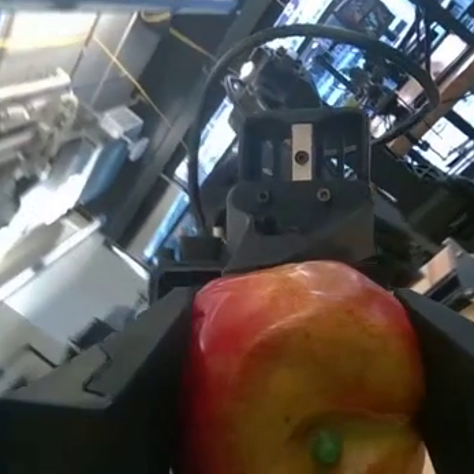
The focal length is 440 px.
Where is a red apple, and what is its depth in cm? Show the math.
Location: (303, 377)
Edges: (186, 368), (420, 368)
Size in pixels = 420 - 186 = 234 px
Actual size ≈ 4.4 cm
Distance = focal length · actual size / size in pixels = 440 · 4.4 / 234 = 8.3 cm
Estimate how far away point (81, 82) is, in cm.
396.8
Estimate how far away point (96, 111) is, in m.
4.330
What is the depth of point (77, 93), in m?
3.993
